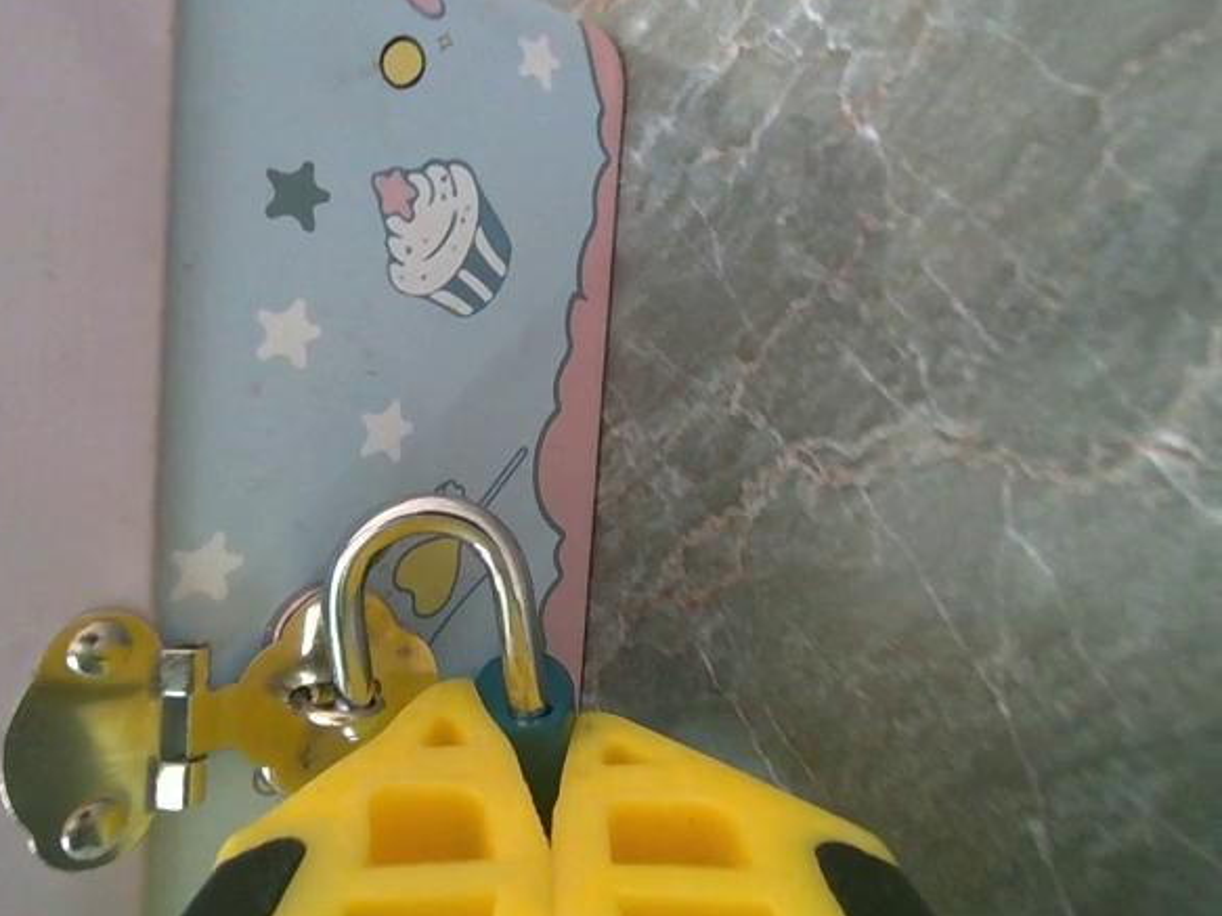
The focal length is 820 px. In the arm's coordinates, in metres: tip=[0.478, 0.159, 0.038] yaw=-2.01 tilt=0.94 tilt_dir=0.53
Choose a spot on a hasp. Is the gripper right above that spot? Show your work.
Hasp: pixel (101, 734)
Spot straight below the gripper: (673, 715)
Offset right in the image ~ -0.013 m
Offset up in the image ~ 0.008 m (measured in the arm's xy plane; from this camera angle, the point appears below the landing spot)
Image right, in the arm's axes = (cos(yaw), sin(yaw)) = (cos(-2.01), sin(-2.01)) = (-0.425, -0.905)
Image up, in the arm's axes = (-sin(yaw), cos(yaw)) = (0.905, -0.425)
Move = offset right * image right + offset up * image up = -0.013 * (-0.425, -0.905) + 0.008 * (0.905, -0.425) = (0.013, 0.008) m
Goal = tip + move = (0.478, 0.159) + (0.013, 0.008) = (0.491, 0.167) m
Distance to move = sqrt(0.013**2 + 0.008**2) = 0.015 m
Lined up (within 0.02 m)? 0.015 < 0.02, so yes
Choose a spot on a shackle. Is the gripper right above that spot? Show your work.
Shackle: pixel (430, 510)
Spot straight below the gripper: (673, 715)
Offset right in the image ~ -0.002 m
Offset up in the image ~ 0.028 m
Image right, in the arm's axes = (cos(yaw), sin(yaw)) = (cos(-2.01), sin(-2.01)) = (-0.425, -0.905)
Image up, in the arm's axes = (-sin(yaw), cos(yaw)) = (0.905, -0.425)
Move = offset right * image right + offset up * image up = -0.002 * (-0.425, -0.905) + 0.028 * (0.905, -0.425) = (0.026, -0.010) m
Goal = tip + move = (0.478, 0.159) + (0.026, -0.010) = (0.504, 0.149) m
Distance to move = sqrt(0.026**2 + (-0.010)**2) = 0.028 m
Lined up (within 0.02 m)? 0.028 >= 0.02, so no
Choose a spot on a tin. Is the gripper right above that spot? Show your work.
Tin: pixel (382, 323)
Spot straight below the gripper: (673, 715)
Offset right in the image ~ -0.008 m
Offset up in the image ~ 0.047 m
Image right, in the arm's axes = (cos(yaw), sin(yaw)) = (cos(-2.01), sin(-2.01)) = (-0.425, -0.905)
Image up, in the arm's axes = (-sin(yaw), cos(yaw)) = (0.905, -0.425)
Move = offset right * image right + offset up * image up = -0.008 * (-0.425, -0.905) + 0.047 * (0.905, -0.425) = (0.046, -0.013) m
Goal = tip + move = (0.478, 0.159) + (0.046, -0.013) = (0.524, 0.146) m
Distance to move = sqrt(0.046**2 + (-0.013)**2) = 0.048 m
Lined up (within 0.02 m)? 0.048 >= 0.02, so no
